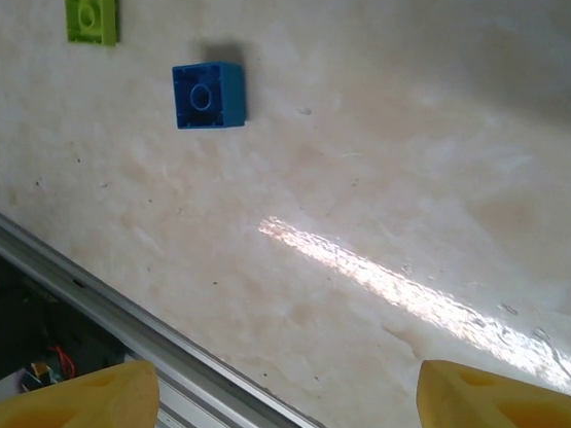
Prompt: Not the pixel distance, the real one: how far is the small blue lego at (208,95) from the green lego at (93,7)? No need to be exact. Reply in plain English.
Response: It comes to 0.10 meters.

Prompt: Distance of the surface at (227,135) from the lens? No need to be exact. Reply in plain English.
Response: Its depth is about 0.23 meters.

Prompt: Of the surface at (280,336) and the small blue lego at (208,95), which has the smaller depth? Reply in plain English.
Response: That would be the small blue lego at (208,95).

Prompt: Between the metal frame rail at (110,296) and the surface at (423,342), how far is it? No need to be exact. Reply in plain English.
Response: The distance is about 0.24 meters.

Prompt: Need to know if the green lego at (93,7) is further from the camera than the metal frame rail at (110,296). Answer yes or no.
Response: no

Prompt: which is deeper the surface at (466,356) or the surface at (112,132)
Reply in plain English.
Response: It would be the surface at (112,132).

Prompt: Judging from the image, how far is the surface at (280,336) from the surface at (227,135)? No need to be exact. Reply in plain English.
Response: Looks like 0.13 meters.

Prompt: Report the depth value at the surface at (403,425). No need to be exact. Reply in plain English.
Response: I'd say 0.22 meters.

